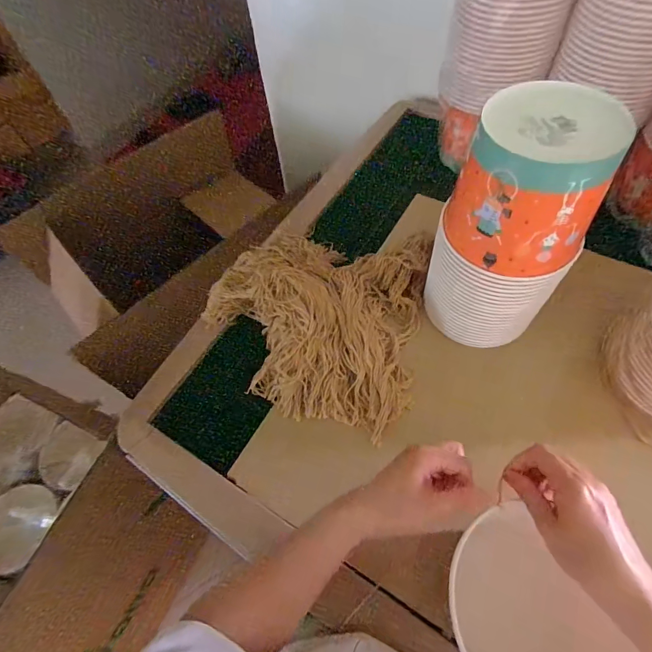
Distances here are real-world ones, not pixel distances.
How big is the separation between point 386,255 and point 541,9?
0.38 m

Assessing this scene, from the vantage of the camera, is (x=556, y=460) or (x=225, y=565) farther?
(x=225, y=565)

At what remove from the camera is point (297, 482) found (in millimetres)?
493

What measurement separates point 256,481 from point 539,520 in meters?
0.32

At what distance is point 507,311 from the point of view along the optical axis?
47.6 centimetres

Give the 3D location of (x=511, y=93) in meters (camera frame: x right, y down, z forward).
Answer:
(0.181, -0.227, 0.373)

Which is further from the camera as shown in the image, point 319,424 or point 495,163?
point 319,424

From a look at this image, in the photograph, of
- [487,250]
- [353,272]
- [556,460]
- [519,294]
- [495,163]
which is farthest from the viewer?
[353,272]

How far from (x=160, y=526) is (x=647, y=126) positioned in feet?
2.87

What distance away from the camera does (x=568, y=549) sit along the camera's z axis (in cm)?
29.4

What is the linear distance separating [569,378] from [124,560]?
0.62 m

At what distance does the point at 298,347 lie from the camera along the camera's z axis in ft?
1.74

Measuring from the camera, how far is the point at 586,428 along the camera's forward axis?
0.54 metres

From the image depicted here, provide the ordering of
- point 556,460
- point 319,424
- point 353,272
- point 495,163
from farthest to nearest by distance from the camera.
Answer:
point 353,272, point 319,424, point 495,163, point 556,460

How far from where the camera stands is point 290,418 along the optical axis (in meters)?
0.52

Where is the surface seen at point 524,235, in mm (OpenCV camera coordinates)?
(199, -90, 381)

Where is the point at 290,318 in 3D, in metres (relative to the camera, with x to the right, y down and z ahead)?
(-0.050, -0.011, 0.538)

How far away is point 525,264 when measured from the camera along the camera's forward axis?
0.41 metres

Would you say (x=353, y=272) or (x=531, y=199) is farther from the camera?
(x=353, y=272)

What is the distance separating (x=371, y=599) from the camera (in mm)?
421

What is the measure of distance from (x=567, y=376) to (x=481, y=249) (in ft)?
0.94

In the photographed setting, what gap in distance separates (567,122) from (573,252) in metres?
0.13

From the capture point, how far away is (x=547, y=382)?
57.7cm
